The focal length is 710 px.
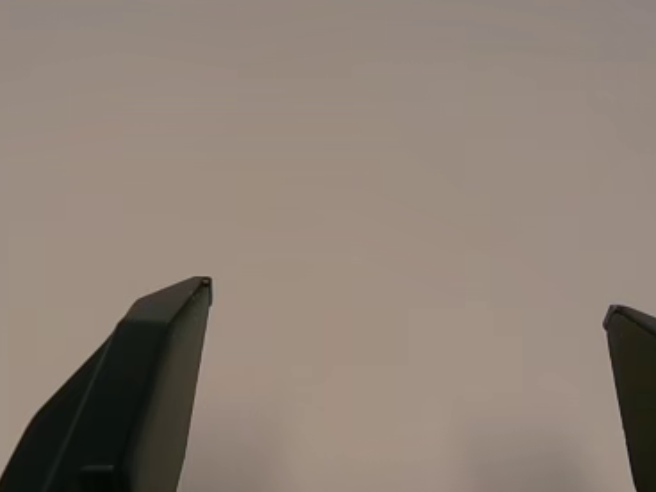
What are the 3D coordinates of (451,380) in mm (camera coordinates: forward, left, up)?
(197, -35, -38)

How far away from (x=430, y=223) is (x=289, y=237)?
1.90 inches

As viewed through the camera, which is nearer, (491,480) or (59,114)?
(491,480)

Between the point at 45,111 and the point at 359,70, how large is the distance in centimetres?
12.8

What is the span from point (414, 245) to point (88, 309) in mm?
105

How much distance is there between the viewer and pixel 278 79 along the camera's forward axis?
298 millimetres

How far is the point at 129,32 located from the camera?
1.050 feet

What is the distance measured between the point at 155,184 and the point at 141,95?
0.055m

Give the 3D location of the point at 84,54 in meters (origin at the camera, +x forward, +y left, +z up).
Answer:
(0.308, 0.104, 0.082)

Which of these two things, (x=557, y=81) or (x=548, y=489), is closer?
(x=548, y=489)

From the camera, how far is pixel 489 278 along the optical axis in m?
0.222

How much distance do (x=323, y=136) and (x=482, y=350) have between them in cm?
11.1

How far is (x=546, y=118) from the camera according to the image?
0.929 ft

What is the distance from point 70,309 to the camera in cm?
21.4

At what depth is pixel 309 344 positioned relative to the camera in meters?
0.207

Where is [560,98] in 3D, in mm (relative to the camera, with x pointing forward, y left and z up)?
(293, -97, 61)

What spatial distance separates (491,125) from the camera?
280mm

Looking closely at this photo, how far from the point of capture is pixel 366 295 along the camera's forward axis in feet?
0.720

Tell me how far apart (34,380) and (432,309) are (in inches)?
4.57

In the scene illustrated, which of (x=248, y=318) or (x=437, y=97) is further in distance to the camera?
(x=437, y=97)

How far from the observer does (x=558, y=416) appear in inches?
7.41
